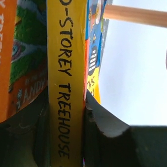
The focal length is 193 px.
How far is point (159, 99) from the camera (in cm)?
81.2
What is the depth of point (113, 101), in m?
0.882
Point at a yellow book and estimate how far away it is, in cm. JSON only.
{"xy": [65, 69], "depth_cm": 9.3}
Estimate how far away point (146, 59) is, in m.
0.787
